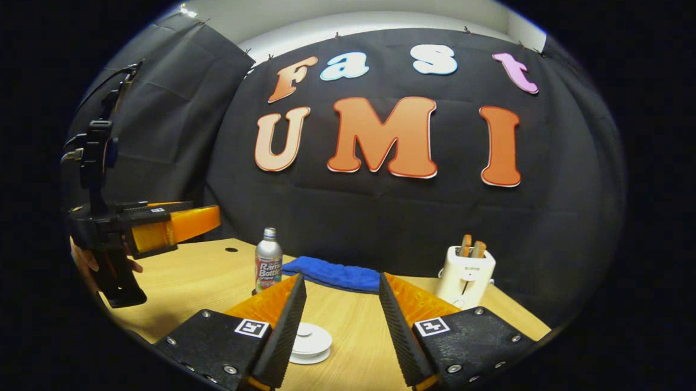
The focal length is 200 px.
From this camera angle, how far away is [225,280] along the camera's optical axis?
39.9cm

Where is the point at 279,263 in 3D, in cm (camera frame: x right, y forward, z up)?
(-14.7, 37.2, -17.0)

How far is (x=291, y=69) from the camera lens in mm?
867

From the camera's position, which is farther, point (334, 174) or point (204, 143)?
point (204, 143)

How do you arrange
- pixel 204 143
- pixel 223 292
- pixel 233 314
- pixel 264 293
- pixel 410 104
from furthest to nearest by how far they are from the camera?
pixel 204 143 > pixel 410 104 > pixel 223 292 > pixel 264 293 > pixel 233 314

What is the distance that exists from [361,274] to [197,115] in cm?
128.5

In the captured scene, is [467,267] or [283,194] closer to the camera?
[467,267]

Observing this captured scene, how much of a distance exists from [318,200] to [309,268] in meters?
0.274

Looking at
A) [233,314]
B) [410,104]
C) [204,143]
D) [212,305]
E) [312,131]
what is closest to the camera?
[233,314]

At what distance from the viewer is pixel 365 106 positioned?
24.72 inches

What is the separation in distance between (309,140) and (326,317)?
0.680m

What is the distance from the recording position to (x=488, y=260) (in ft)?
1.021

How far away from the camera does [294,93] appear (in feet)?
2.647

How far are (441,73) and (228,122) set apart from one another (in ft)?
4.115

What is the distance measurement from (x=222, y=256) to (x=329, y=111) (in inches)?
29.95

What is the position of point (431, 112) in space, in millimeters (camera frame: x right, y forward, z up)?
(275, 523, 305)

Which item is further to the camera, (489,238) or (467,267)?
(489,238)

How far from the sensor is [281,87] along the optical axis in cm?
86.3

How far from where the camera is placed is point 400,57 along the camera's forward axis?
1.958 feet

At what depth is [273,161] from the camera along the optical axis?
774mm

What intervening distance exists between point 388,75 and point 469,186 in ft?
1.852

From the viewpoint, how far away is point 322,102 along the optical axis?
719 mm

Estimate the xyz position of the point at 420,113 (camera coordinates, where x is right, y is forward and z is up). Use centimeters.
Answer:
(24.0, 54.0, 30.0)
